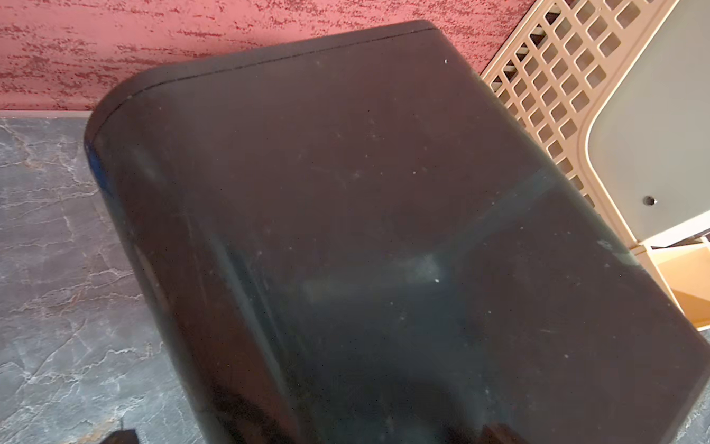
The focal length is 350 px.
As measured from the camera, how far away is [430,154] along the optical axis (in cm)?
16.5

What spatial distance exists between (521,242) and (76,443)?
0.274 metres

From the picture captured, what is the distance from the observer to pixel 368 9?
1.151ft

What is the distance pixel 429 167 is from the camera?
160mm

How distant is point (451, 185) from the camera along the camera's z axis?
160mm

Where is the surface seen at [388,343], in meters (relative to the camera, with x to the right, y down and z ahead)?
(0.010, 0.035, 0.109)

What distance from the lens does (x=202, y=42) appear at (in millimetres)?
317

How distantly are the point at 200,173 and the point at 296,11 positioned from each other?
26.3 cm

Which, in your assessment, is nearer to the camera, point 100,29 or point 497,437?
point 497,437

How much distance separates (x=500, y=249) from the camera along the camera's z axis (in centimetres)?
15.1

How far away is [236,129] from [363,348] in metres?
0.086

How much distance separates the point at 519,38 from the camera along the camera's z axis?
0.433 meters

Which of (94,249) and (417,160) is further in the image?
(94,249)

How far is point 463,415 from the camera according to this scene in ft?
0.349

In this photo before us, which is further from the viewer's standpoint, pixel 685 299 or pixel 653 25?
pixel 685 299

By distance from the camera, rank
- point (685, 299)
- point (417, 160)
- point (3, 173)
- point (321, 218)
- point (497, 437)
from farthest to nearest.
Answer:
point (685, 299) → point (3, 173) → point (417, 160) → point (321, 218) → point (497, 437)

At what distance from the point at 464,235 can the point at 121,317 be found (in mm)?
240

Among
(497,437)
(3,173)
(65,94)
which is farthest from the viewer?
(65,94)

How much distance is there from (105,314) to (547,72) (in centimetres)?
46.3

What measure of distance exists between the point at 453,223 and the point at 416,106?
5.9 centimetres

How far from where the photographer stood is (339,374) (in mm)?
97

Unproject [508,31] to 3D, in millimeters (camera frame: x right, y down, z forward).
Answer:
(169, -198, 438)

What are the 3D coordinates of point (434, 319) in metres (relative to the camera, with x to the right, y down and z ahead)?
(0.026, 0.030, 0.121)
